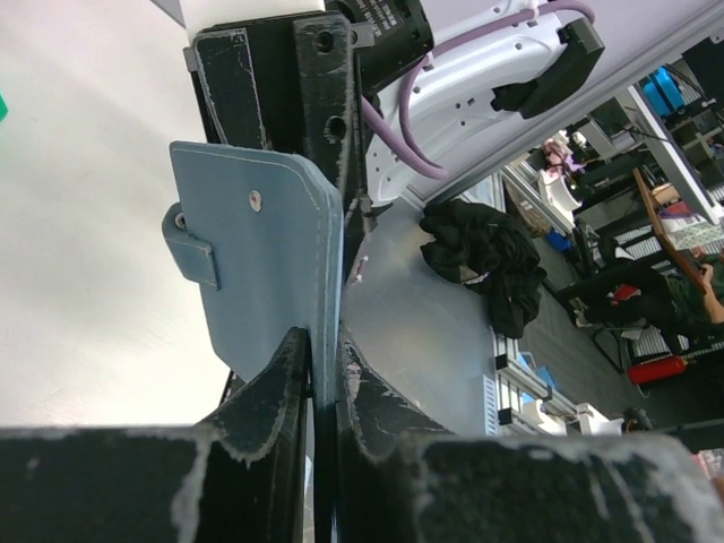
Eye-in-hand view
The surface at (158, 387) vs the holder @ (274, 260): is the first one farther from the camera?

Yep.

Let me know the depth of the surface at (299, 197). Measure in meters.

About 0.124 meters.

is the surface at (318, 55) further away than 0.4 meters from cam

Nope.

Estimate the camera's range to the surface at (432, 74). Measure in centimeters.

About 36.9 centimeters.

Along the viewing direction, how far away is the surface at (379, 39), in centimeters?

About 26.8 centimeters.

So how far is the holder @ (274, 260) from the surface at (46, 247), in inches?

About 16.3 inches.

